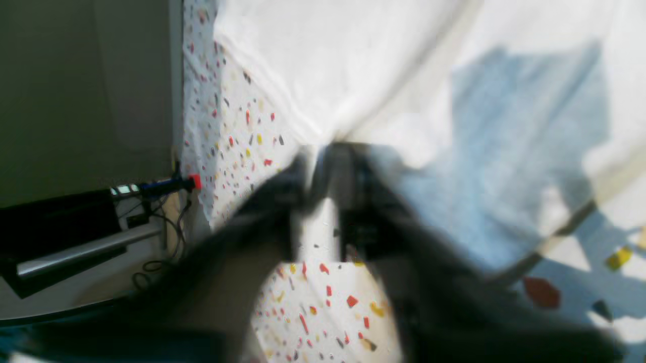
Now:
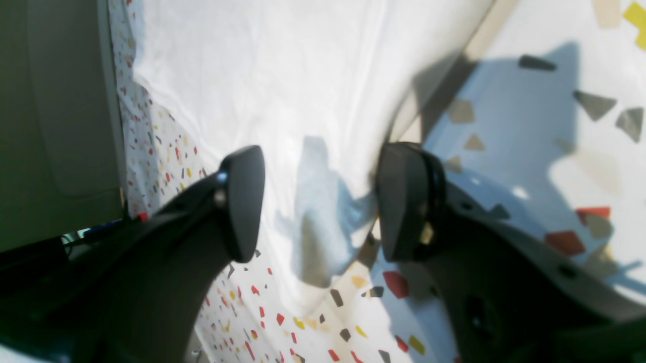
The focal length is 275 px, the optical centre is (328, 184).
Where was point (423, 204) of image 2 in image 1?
moved
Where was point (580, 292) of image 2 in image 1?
on the gripper
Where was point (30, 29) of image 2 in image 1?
out of view
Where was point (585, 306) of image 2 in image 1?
on the gripper
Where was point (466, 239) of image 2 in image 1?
on the gripper
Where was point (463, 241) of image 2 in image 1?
on the gripper
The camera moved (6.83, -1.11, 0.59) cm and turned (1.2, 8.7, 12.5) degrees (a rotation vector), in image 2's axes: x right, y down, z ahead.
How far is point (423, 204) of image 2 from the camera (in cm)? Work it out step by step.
Match in image 1: it moved, so can't triangulate
Depth ≈ 7.7 cm
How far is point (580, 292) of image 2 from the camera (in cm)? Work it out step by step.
Match in image 1: it moves with the camera, so can't triangulate
Depth ≈ 5.0 cm
